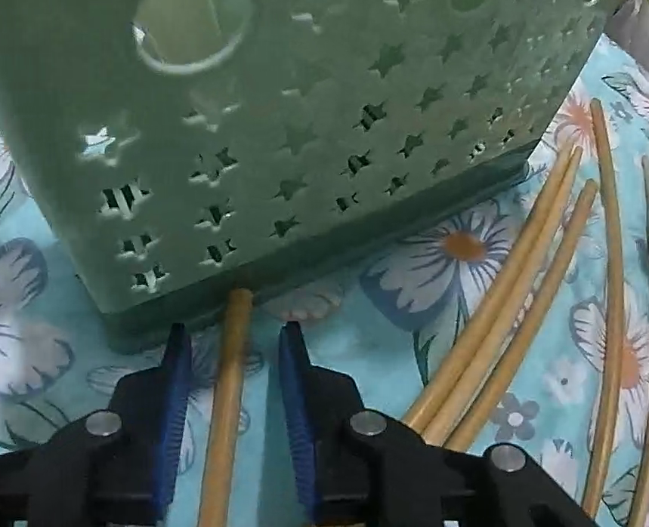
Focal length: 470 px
How much distance lies between the point at [524, 82] and the point at [368, 356], point to point in millimetres?
94mm
What is the range offset of the point at [524, 82] behind the point at [320, 2] in millimetres?
61mm
Is the point at [352, 192] less than 90mm from the camera?
no
Depth estimate for the point at [144, 142], please. Report lengths in millimetres.
68mm
